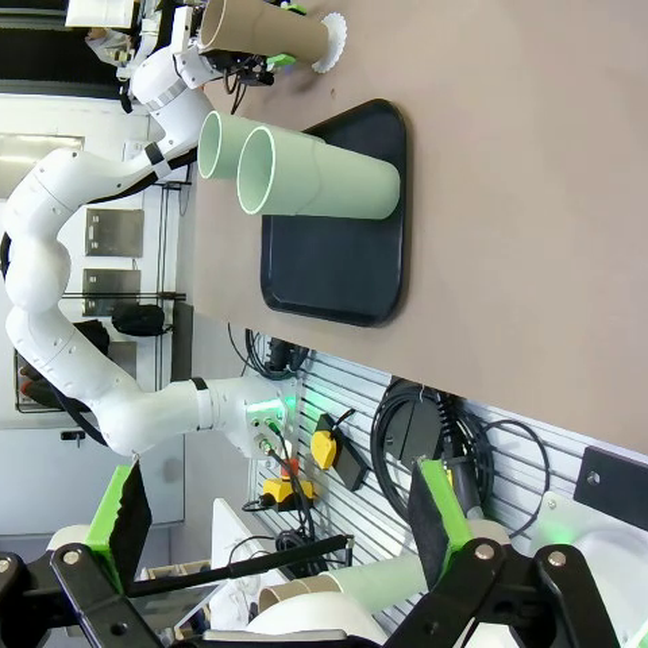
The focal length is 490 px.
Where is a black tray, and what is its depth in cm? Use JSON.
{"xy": [327, 269], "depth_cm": 63.2}
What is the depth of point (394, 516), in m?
0.723
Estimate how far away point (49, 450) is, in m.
3.778
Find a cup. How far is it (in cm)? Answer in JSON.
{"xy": [292, 174], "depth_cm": 42.6}
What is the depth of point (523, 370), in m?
0.364
